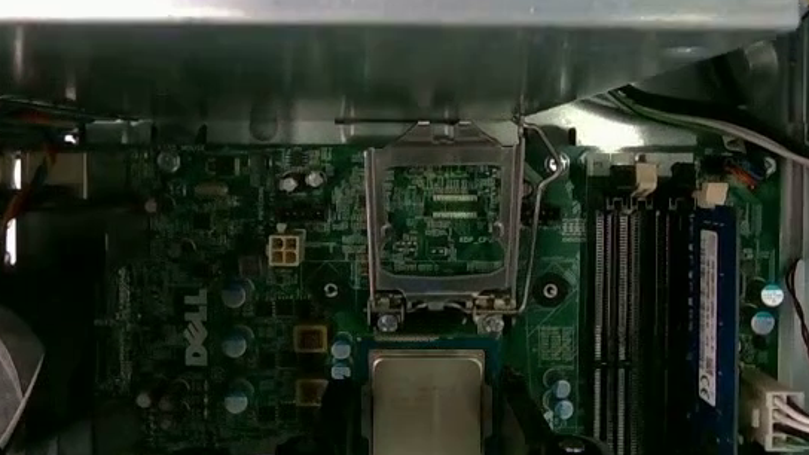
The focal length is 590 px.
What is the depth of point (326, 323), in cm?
19.8
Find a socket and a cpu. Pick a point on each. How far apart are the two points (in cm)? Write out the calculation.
Socket: pixel (446, 226), depth ≈ 20.3 cm
Cpu: pixel (429, 409), depth ≈ 15.1 cm
Difference across the image ≈ 4.3 cm
Depth difference = 20.3 - 15.1 = 5.2 cm
Total distance = sqrt(difference across the image^2 + depth difference^2) = sqrt(4.3^2 + 5.2^2) = 6.7 cm
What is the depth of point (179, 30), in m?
0.064
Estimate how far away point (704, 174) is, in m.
0.202
